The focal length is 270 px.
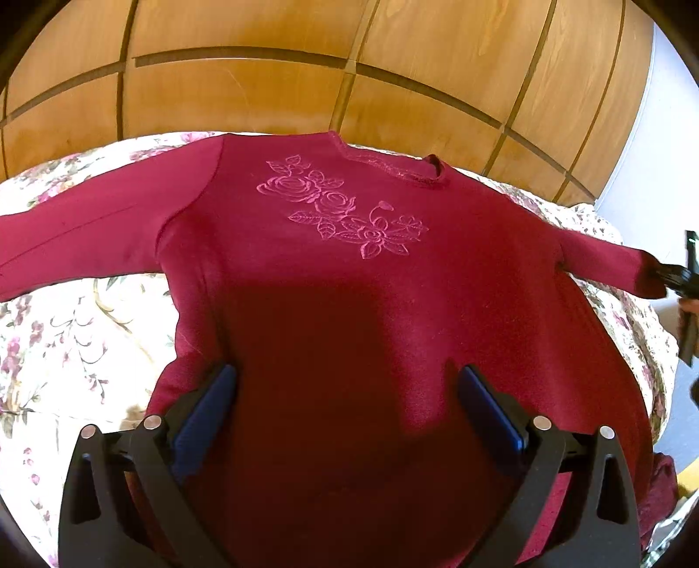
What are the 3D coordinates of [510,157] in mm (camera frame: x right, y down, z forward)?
(418, -348, 546)

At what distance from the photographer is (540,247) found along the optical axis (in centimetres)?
26.0

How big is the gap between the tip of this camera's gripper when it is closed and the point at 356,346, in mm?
9

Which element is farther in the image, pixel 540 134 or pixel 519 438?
pixel 540 134

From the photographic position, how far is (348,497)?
0.277 ft

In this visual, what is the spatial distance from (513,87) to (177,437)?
0.73 metres

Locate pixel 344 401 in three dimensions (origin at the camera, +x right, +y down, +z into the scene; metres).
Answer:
(-0.002, 0.049, 0.114)

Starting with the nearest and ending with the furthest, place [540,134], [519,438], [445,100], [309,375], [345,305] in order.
[519,438], [309,375], [345,305], [445,100], [540,134]

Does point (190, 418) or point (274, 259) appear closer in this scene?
point (190, 418)

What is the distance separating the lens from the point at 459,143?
0.50 metres

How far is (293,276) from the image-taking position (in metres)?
0.15

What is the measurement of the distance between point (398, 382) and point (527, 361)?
100 millimetres

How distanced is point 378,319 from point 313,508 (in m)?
0.10

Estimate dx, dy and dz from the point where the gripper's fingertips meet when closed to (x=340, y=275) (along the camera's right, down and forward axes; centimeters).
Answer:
(-0.5, -4.5, 3.2)

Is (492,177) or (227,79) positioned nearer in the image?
(227,79)

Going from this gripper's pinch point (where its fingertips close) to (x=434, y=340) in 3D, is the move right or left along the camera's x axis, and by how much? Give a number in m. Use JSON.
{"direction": "right", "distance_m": 0.049}

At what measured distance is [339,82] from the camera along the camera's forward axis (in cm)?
35.7

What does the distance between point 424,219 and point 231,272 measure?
0.17 metres

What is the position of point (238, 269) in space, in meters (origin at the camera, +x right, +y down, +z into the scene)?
(-0.064, -0.013, 0.146)

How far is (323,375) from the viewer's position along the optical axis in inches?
4.73

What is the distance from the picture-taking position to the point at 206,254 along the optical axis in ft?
0.47

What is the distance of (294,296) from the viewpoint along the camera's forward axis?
0.474 ft

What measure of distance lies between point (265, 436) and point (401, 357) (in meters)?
0.08

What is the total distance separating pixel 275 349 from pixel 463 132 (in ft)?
1.93

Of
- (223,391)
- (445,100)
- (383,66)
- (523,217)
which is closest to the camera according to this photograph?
(223,391)

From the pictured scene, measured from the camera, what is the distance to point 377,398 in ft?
0.39

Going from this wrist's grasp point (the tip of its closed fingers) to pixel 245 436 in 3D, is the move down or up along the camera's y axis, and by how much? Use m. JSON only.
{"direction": "down", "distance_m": 0.024}
